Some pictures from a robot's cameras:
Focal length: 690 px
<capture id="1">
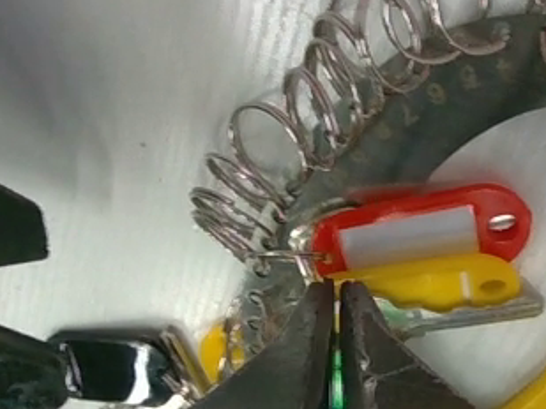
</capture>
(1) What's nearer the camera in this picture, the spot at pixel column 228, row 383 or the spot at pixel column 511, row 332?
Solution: The spot at pixel column 228, row 383.
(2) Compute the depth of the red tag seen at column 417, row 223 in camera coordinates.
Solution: It's about 14.7 centimeters away.
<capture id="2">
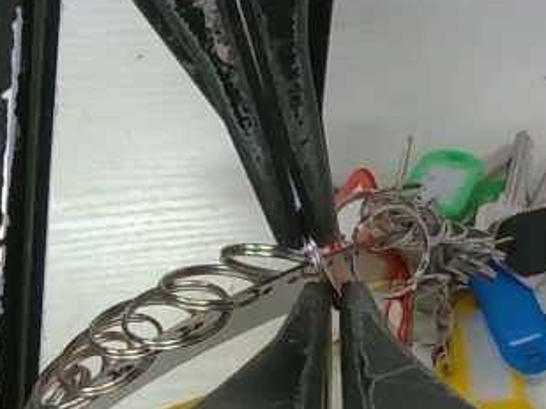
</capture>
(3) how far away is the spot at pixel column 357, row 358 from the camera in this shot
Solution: Roughly 9.7 centimeters from the viewpoint.
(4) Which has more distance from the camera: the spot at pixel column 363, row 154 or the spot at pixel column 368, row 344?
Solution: The farther one is the spot at pixel column 363, row 154.
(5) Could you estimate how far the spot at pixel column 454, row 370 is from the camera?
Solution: Maybe 23.1 centimeters.
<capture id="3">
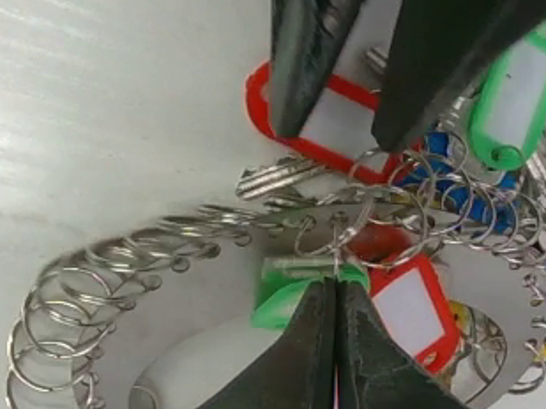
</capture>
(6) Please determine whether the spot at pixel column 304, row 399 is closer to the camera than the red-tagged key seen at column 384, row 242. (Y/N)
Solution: Y
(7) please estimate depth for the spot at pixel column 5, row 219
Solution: Depth: 17.2 centimeters.
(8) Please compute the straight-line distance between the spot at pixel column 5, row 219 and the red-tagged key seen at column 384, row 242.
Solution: 9.2 centimeters or so.
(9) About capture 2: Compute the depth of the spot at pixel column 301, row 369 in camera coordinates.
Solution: I'd estimate 9.4 centimeters.
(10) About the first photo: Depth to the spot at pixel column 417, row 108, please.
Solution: 14.4 centimeters or so.
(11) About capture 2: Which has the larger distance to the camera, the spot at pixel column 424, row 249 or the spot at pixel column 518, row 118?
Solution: The spot at pixel column 518, row 118 sits farther back.
